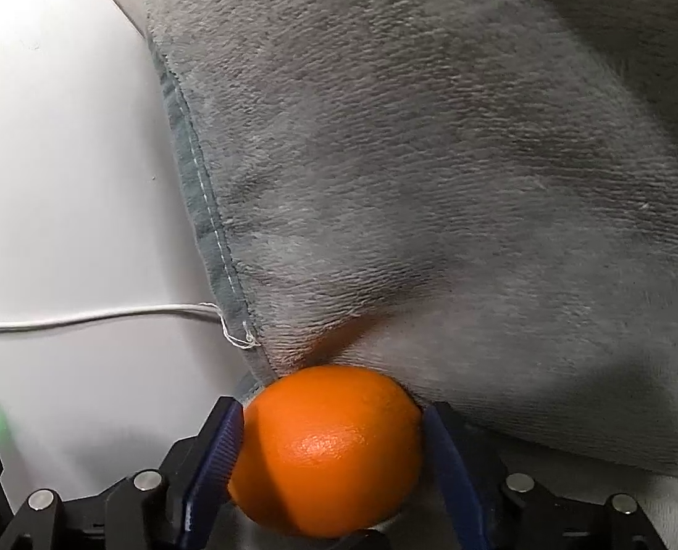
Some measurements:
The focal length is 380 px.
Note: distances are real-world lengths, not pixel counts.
Can you estimate how far pixel x=173, y=375 is from pixel x=651, y=399? Reply in plain English. -> Pixel x=651, y=399 and pixel x=173, y=375 sit about 198 mm from each other.
closest to cam between pixel x=575, y=305 and pixel x=225, y=232? Reply in plain English. -> In the comparison between pixel x=575, y=305 and pixel x=225, y=232, the closer to the camera is pixel x=575, y=305.
I'm checking: pixel x=173, y=375 further than 400 mm from the camera? (yes/no) -> No.
